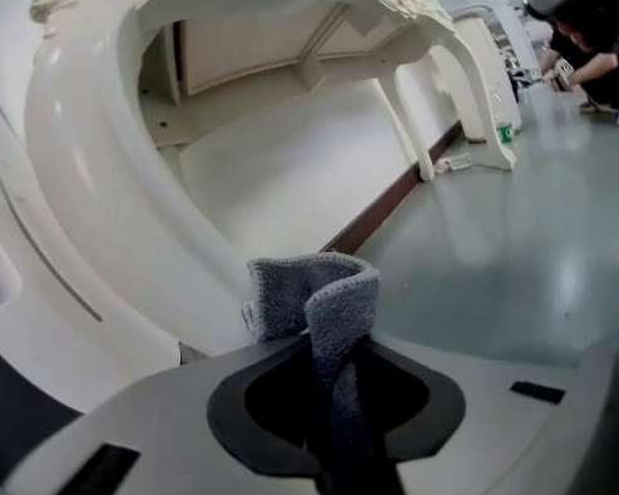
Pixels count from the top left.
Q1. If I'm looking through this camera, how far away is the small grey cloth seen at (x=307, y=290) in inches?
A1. 3.8 in

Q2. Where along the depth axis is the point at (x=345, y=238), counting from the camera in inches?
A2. 26.2 in

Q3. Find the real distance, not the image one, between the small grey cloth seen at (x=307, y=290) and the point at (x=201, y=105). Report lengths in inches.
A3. 18.4 in

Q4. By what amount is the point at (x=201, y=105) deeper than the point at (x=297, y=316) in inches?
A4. 9.3 in

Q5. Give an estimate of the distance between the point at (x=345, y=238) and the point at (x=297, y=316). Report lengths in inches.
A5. 23.3 in

